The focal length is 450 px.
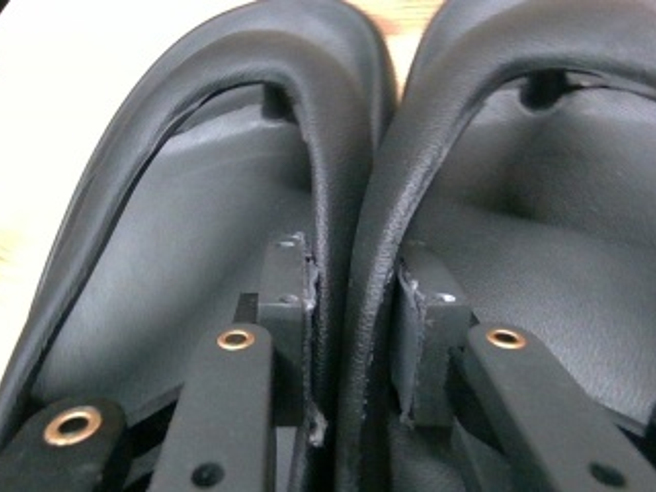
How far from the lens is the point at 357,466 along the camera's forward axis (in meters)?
0.084

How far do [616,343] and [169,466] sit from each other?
8.7 cm

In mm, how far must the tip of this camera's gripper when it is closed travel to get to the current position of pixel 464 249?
33

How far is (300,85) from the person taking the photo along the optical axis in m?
0.117

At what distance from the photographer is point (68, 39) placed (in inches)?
11.96

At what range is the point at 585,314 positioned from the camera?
0.314 feet

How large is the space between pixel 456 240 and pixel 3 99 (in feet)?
1.129

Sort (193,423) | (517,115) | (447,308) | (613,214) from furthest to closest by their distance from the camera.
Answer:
1. (517,115)
2. (613,214)
3. (447,308)
4. (193,423)

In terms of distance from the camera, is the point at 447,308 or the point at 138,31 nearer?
the point at 447,308

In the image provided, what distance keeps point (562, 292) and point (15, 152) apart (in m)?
0.309

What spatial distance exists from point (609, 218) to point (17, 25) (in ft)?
1.458

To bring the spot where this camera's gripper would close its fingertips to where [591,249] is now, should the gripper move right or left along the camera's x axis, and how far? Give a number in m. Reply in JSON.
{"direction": "right", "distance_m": 0.054}

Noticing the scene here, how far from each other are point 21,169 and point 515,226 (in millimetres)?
278

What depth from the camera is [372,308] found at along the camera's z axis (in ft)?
0.287

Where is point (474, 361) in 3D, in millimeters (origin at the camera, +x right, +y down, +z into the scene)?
(22, 18, 68)

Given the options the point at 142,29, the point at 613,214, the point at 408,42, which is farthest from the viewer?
the point at 142,29

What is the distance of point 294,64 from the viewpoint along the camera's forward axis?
0.396 feet

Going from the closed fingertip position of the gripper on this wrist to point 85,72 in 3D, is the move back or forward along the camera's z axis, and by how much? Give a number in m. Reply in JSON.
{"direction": "forward", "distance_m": 0.164}

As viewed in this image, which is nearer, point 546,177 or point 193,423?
point 193,423

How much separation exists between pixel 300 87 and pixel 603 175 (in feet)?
0.253

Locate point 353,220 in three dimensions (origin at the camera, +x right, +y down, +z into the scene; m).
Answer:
(0.006, -0.006, 0.103)

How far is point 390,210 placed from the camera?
0.089 metres

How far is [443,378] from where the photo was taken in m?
0.080

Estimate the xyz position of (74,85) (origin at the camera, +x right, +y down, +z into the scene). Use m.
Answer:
(-0.161, -0.102, 0.275)

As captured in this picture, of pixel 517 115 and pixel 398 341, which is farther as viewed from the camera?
pixel 517 115

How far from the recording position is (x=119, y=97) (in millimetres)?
248

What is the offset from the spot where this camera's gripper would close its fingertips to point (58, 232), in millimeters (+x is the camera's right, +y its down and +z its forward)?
(-139, -13, 104)
